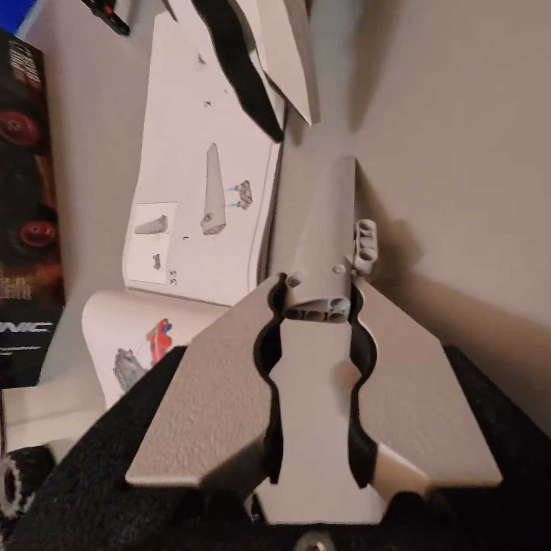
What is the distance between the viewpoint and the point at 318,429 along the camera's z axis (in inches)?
6.26

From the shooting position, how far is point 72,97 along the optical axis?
1.173 ft

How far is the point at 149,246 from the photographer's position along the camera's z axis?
252 millimetres

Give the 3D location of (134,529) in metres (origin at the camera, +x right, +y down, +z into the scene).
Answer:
(-0.022, 0.042, 0.055)

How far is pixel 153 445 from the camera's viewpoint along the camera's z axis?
0.069 meters

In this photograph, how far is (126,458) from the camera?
6.7 cm

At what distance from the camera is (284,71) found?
0.471 ft

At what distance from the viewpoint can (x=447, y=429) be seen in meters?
0.066

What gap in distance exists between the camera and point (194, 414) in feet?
0.248

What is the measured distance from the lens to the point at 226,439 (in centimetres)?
6.9

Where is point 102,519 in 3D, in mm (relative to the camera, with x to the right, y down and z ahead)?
(-28, 41, 57)

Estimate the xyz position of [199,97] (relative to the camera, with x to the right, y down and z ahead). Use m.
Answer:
(-0.044, -0.108, 0.242)
